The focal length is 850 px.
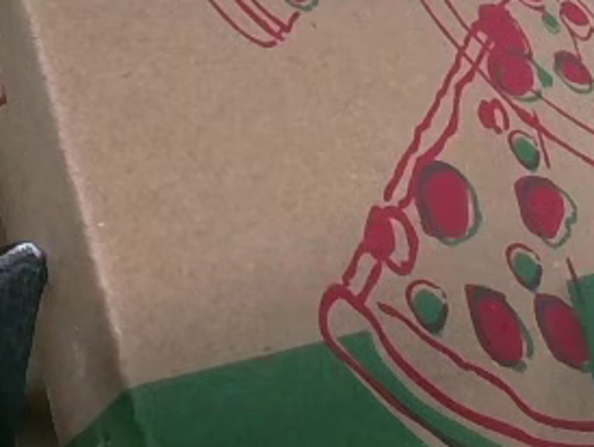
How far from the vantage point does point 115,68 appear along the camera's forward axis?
95mm

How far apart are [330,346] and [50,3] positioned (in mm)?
50

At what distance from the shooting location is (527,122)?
135 mm

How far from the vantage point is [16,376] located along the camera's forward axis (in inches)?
3.53

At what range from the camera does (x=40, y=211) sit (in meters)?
0.095

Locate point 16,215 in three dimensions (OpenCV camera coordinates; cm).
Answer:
(-3.4, -0.1, 10.3)

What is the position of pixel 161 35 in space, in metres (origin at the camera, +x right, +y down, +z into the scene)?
(-0.016, -0.022, 0.101)

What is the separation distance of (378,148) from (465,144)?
1.7 centimetres

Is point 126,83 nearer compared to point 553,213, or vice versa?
point 126,83

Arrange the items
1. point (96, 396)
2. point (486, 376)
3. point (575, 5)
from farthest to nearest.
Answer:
1. point (575, 5)
2. point (486, 376)
3. point (96, 396)

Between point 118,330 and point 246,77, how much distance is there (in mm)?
38

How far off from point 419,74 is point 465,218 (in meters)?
0.023

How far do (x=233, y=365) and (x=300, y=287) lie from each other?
0.013 metres

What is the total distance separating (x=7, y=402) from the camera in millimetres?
87

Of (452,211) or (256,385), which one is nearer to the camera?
(256,385)

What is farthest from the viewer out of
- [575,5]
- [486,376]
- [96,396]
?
[575,5]

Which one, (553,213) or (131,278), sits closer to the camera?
(131,278)

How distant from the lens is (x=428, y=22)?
0.131 m

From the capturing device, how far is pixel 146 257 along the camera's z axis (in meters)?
0.088

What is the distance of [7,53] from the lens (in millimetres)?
97

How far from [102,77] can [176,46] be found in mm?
12

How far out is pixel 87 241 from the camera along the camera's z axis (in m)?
0.086

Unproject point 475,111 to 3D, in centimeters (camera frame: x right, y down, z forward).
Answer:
(2.7, -1.7, 12.8)
